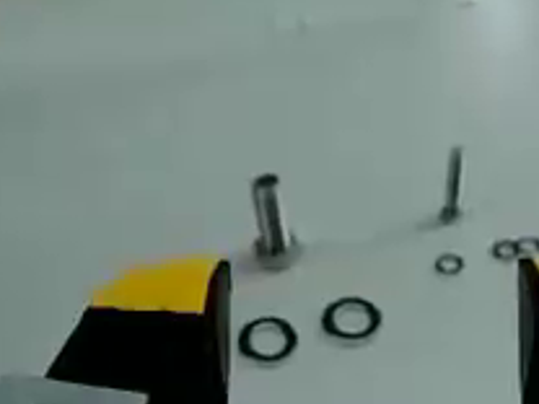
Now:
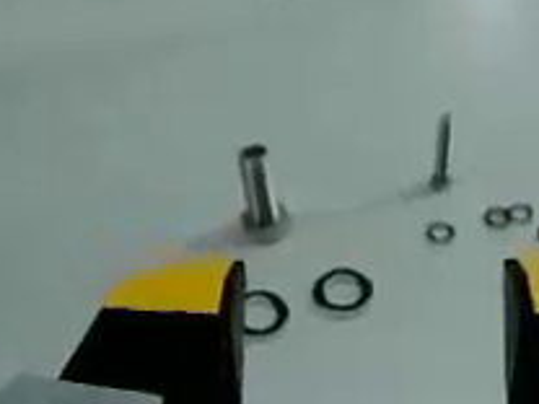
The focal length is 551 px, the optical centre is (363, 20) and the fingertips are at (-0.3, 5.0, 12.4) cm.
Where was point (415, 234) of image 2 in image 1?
[425, 265]
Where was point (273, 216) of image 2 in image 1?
[284, 243]
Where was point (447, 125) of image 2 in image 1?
[457, 158]
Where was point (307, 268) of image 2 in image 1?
[316, 296]
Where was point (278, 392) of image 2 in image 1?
out of view
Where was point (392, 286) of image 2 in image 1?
[401, 315]
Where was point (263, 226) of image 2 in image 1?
[273, 254]
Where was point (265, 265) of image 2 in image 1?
[275, 292]
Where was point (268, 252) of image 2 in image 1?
[277, 279]
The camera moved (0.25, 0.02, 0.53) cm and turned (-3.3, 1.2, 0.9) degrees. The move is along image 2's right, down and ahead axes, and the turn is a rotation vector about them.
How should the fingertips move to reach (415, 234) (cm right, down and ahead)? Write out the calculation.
In image 1: (425, 265)
Lens distortion: too large to triangulate
Estimated depth ~ 34.8 cm
Right of the camera ~ 3.5 cm
Down from the camera ~ 14.3 cm
From the fingertips = (right, down, depth) - fingertips = (3.5, 14.3, 34.8) - (-0.3, 5.0, 12.4) = (3.8, 9.3, 22.4) cm
Would closing now pinch that exact spot? no
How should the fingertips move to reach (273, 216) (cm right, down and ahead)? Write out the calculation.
In image 1: (284, 243)
Lens distortion: too large to triangulate
Estimated depth ~ 34.4 cm
Right of the camera ~ -5.9 cm
Down from the camera ~ 12.9 cm
From the fingertips = (right, down, depth) - fingertips = (-5.9, 12.9, 34.4) - (-0.3, 5.0, 12.4) = (-5.6, 7.9, 22.0) cm
Would closing now pinch that exact spot? no
